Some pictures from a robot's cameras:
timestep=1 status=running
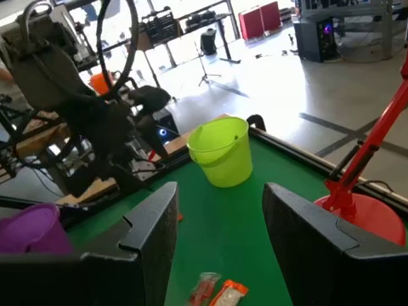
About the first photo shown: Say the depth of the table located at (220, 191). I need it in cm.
64
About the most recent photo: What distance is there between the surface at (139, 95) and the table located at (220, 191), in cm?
33
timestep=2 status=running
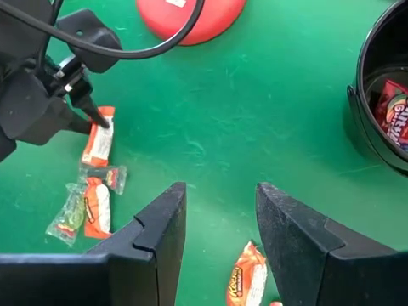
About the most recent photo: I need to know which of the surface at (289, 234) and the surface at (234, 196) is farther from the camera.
surface at (234, 196)
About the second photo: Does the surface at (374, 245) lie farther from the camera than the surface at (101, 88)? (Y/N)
N
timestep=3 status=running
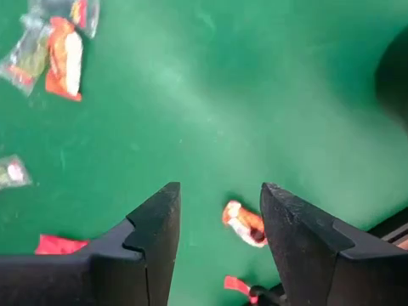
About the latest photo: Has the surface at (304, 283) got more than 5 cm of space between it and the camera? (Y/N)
Y
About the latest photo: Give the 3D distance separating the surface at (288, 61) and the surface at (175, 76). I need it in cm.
11
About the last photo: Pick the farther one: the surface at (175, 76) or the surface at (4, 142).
surface at (4, 142)
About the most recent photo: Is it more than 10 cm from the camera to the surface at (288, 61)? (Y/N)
Y
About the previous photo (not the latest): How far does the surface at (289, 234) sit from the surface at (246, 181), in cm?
25
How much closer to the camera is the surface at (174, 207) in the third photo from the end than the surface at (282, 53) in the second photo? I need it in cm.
23
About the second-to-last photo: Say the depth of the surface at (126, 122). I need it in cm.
36
